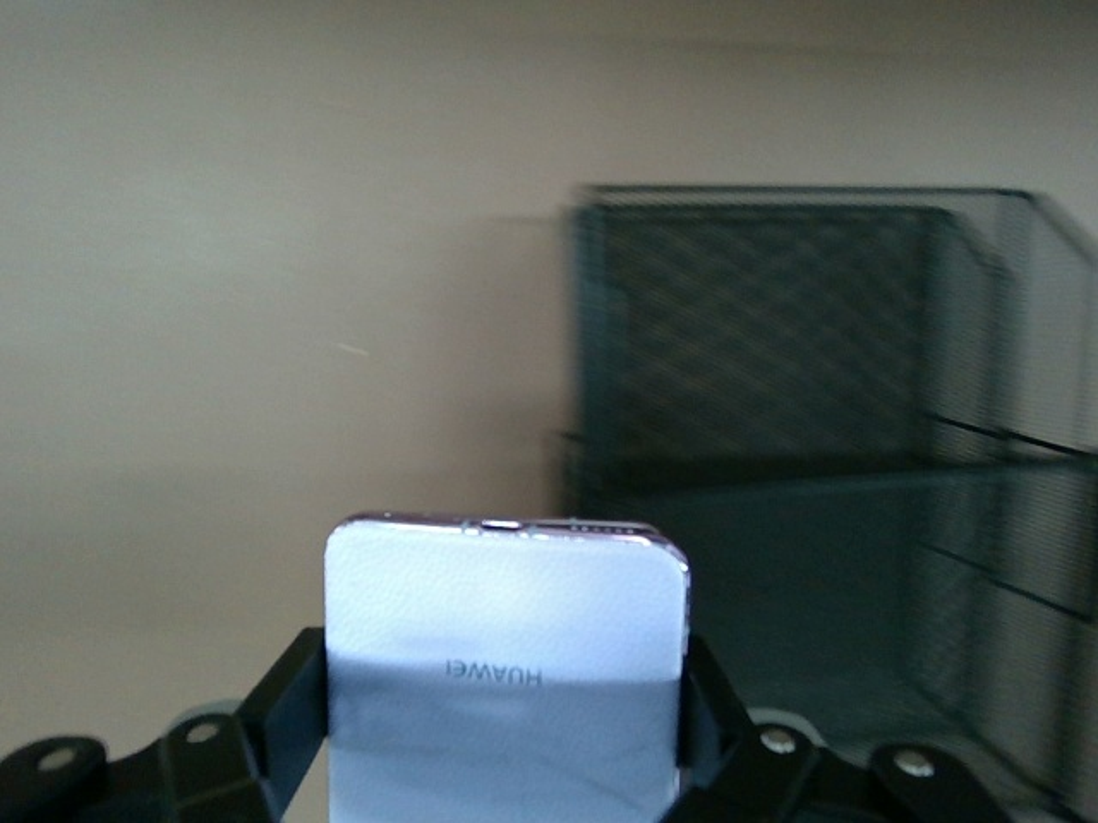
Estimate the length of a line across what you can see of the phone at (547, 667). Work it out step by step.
Real size: about 7.4 cm
Opposite edges: (328, 667), (681, 667)
Apparent size = 681 - 328 = 353 px
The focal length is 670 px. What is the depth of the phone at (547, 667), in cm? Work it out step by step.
Distance = focal length * real size / apparent size = 670 * 7.4 / 353 = 14.0 cm
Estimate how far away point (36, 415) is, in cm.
37.2
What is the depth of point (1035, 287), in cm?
43.5
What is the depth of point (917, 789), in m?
0.095
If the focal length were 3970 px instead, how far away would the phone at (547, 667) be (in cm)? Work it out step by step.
Distance = focal length * real size / apparent size = 3970 * 7.4 / 353 = 83.2 cm
